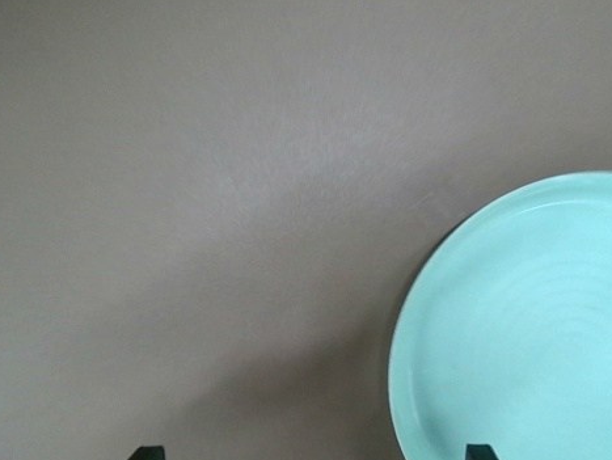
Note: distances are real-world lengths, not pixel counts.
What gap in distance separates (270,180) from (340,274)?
55 millimetres

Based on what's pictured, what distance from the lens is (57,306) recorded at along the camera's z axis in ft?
0.81

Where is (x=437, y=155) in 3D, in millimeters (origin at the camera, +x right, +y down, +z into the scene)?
(62, -35, 239)

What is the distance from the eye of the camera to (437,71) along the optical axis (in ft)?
0.78

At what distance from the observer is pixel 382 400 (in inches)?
9.59

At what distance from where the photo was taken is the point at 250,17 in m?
0.24

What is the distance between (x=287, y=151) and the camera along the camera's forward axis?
0.793 ft

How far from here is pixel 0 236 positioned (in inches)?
9.78

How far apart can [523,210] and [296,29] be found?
0.14 meters

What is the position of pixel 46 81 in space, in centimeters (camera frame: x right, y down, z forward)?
(-11.8, -6.7, 24.6)

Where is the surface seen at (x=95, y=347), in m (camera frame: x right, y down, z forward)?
(-0.101, 0.057, 0.248)

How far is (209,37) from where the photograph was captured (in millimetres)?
242

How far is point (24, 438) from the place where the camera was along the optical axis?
25.0 centimetres

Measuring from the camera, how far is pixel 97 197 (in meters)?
0.25

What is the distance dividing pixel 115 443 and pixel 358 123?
19.4 cm

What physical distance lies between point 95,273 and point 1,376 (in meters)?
0.07

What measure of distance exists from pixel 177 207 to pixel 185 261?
0.03 m

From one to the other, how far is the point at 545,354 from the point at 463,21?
164 millimetres
